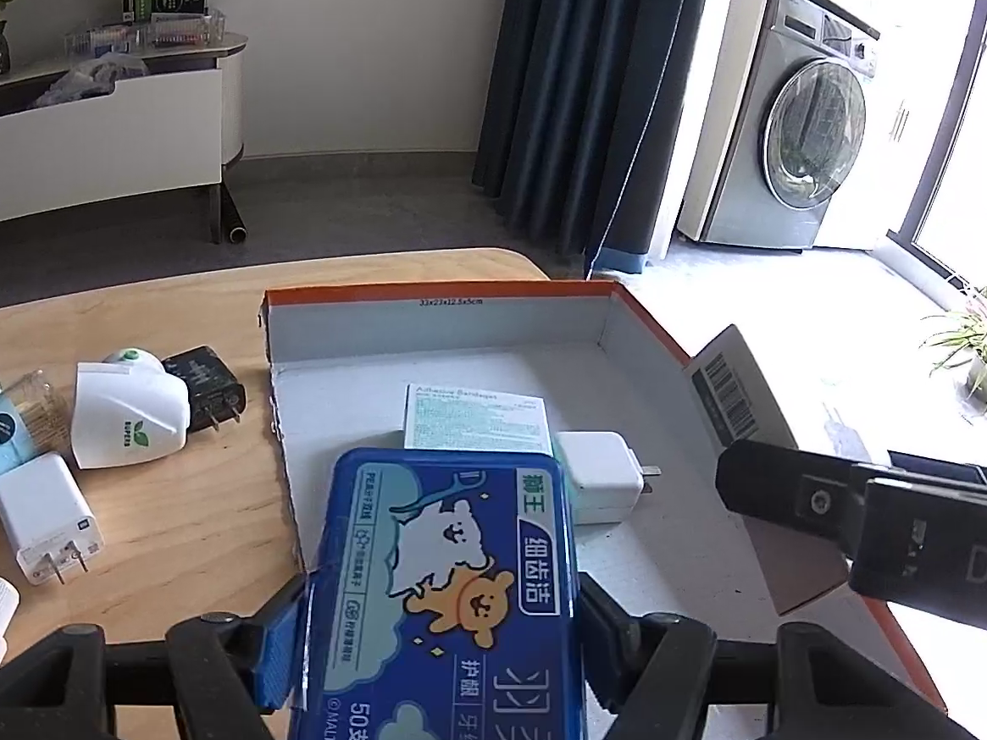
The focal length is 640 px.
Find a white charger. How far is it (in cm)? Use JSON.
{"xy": [602, 476], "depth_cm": 27.7}
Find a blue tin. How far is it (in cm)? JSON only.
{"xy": [445, 593], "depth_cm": 12.4}
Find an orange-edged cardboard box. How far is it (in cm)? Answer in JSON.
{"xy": [445, 293], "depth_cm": 35.9}
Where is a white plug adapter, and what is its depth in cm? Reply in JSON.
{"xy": [47, 517], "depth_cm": 22.6}
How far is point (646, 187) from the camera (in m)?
1.18
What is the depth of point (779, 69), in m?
1.23
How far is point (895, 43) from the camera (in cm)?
126.9
